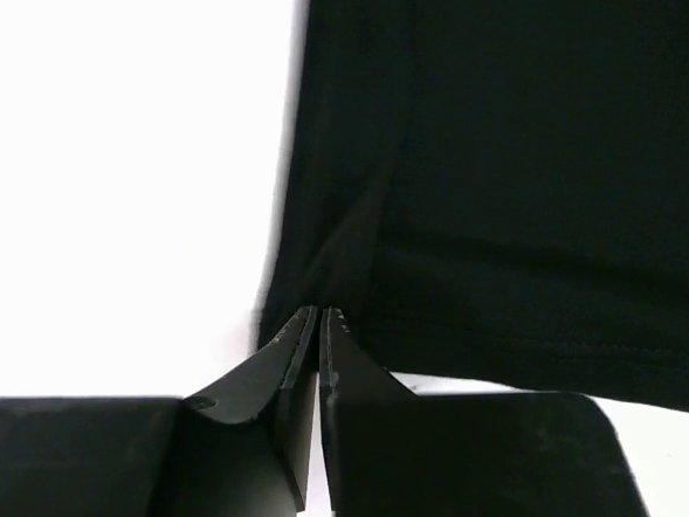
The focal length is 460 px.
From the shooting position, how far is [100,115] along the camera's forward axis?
199mm

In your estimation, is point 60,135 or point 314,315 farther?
point 60,135

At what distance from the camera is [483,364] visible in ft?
0.532

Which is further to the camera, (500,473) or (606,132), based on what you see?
(606,132)

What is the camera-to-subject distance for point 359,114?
0.542 ft

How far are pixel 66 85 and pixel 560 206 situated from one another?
213 mm

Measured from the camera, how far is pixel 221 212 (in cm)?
18.9

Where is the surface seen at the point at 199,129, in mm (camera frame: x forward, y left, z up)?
(189, 60, 54)

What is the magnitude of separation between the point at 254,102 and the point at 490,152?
94 millimetres

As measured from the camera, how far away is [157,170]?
0.194 m

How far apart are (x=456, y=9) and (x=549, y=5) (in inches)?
1.19

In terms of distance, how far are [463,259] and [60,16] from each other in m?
0.204

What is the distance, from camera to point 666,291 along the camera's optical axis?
0.151 m

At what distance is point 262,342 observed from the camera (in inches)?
7.30

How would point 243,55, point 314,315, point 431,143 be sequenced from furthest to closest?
point 243,55 → point 431,143 → point 314,315

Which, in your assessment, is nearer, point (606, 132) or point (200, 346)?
point (606, 132)

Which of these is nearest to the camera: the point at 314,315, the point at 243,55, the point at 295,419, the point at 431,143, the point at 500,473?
the point at 500,473

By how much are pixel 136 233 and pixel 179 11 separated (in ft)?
0.312

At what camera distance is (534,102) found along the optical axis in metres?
0.158

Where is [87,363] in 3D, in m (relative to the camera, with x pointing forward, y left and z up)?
(0.206, 0.119, -0.049)

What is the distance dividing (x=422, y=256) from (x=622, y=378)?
0.079m

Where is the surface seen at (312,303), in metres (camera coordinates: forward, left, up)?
(0.165, 0.012, -0.016)

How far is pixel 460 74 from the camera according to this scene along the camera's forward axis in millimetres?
161
